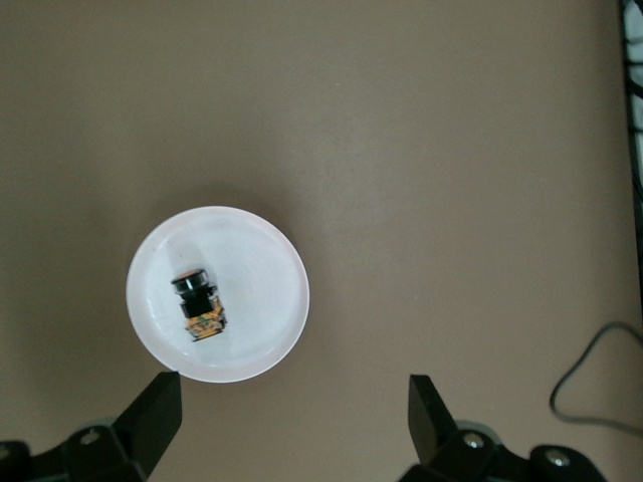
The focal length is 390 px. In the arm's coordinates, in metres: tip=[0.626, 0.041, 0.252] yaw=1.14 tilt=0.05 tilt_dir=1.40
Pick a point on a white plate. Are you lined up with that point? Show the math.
White plate: pixel (255, 266)
Spot straight below the gripper: (301, 276)
Error right in the image ~ -0.047 m
Error up in the image ~ 0.010 m
Image right, in the arm's axes = (cos(yaw), sin(yaw)) = (cos(1.14), sin(1.14)) = (0.418, 0.909)
Image up, in the arm's axes = (-sin(yaw), cos(yaw)) = (-0.909, 0.418)
Move = error right * image right + error up * image up = -0.047 * (0.418, 0.909) + 0.010 * (-0.909, 0.418) = (-0.029, -0.039) m
New position = tip + move = (0.626, 0.041) + (-0.029, -0.039) = (0.597, 0.002) m
Distance to move = sqrt((-0.029)**2 + (-0.039)**2) = 0.049 m
Lined up (within 0.02 m)? 0.049 >= 0.02, so no
